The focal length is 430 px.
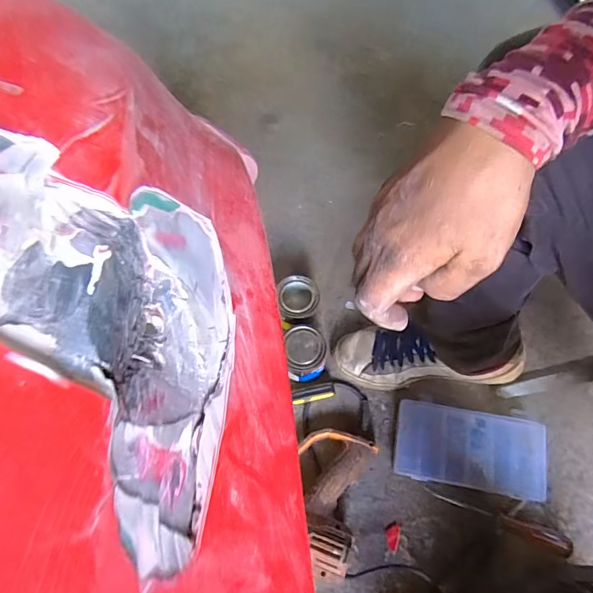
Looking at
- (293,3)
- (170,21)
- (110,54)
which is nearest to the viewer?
(110,54)

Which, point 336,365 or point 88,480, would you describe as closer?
point 88,480

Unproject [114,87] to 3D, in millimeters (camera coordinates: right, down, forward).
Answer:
(-90, -103, 214)

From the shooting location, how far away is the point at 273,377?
20.8 cm

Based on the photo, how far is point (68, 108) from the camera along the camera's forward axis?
186 millimetres

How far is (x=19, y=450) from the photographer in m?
0.11

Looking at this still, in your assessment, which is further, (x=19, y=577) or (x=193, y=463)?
(x=193, y=463)

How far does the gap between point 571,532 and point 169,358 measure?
700 mm

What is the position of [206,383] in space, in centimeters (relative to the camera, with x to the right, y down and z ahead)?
(-3.6, 3.5, 17.4)

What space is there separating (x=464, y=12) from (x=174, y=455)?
4.605 ft

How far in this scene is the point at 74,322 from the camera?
0.433 feet

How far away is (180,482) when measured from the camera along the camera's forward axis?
0.14 metres

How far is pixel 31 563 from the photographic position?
0.324 feet

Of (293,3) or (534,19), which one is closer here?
(534,19)

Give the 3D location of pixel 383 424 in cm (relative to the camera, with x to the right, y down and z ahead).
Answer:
(13.8, 20.3, 68.2)

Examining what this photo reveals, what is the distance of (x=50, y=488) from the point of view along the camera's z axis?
4.20 inches

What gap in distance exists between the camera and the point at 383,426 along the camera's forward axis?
0.68m

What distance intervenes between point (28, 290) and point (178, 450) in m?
0.07

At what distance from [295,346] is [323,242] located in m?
0.25

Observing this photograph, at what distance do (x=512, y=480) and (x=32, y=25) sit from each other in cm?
71.3

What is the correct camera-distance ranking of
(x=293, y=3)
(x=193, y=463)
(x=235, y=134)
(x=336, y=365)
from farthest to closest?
(x=293, y=3) > (x=235, y=134) > (x=336, y=365) > (x=193, y=463)

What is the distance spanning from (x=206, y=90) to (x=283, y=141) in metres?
0.25

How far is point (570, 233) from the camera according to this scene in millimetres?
319
